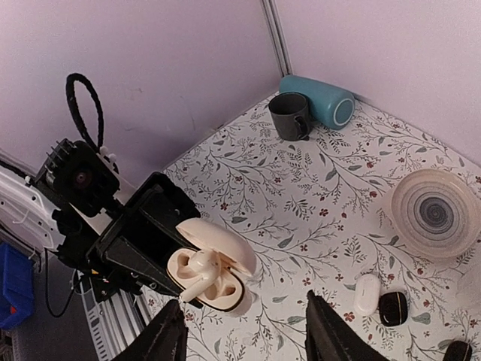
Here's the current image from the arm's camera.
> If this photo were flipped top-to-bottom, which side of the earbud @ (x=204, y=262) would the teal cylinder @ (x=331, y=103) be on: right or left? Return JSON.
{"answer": "right"}
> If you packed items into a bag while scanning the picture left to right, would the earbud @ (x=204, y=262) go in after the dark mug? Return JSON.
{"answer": "no"}
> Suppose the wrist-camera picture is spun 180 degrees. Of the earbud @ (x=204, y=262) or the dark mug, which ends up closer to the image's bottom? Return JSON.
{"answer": "the dark mug"}
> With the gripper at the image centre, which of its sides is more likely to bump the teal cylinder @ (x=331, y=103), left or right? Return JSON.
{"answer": "right"}
